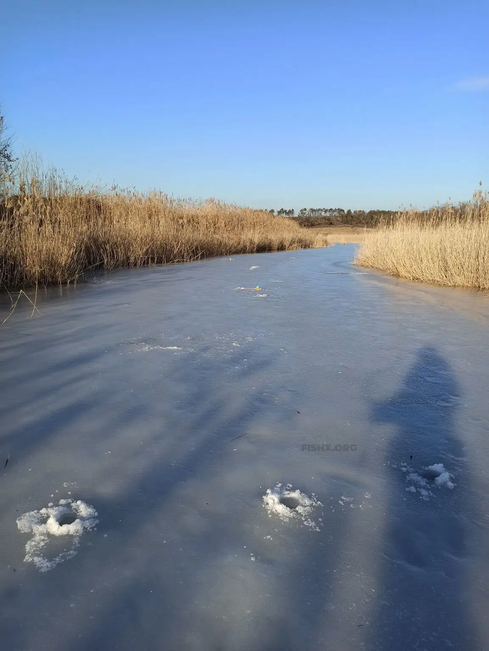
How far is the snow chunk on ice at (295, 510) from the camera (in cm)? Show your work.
Edge pixels: (262, 502), (318, 527)
Real span ≈ 18.1 cm
Span in the image = √((318 - 262)² + (527 - 502)²) = 61 px
Focal length ≈ 440 px
Depth = focal length × real span / span in the image = 440 × 18.1 / 61 = 130.6 cm
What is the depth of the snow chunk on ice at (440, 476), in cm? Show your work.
Edge pixels: (434, 464), (451, 489)
Real span ≈ 10.2 cm
Span in the image = √((451 - 434)² + (489 - 464)²) = 30 px
Depth = focal length × real span / span in the image = 440 × 10.2 / 30 = 149.6 cm
